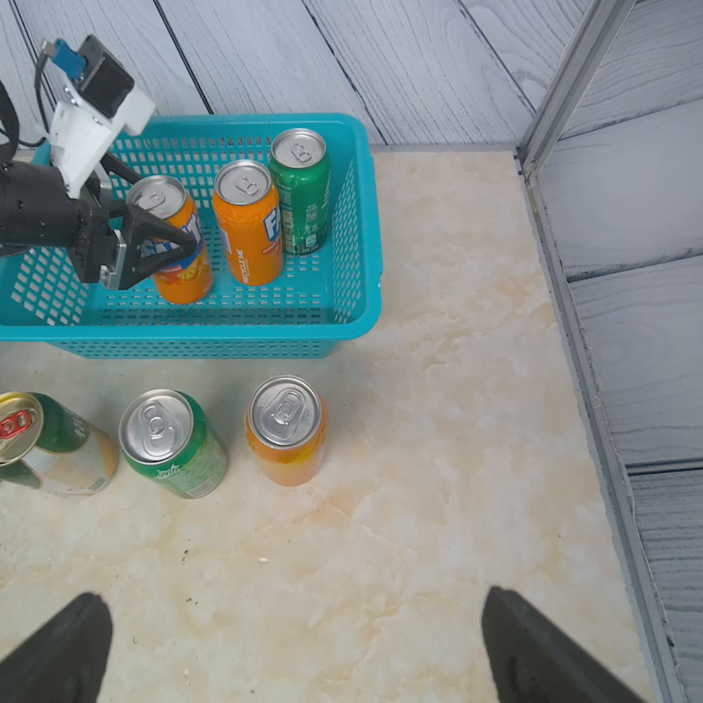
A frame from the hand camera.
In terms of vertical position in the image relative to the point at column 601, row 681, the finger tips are further up.
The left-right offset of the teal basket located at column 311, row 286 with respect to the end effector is 12 mm to the right.
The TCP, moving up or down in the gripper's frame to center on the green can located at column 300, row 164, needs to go 87 mm up.
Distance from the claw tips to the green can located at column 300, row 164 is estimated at 366 mm.
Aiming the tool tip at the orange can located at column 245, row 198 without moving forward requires 51 mm to the left and 61 mm up.
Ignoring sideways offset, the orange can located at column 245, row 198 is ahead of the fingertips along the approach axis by 322 mm.
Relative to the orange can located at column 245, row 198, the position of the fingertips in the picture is lower.
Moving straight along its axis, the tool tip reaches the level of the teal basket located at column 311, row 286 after 388 mm.
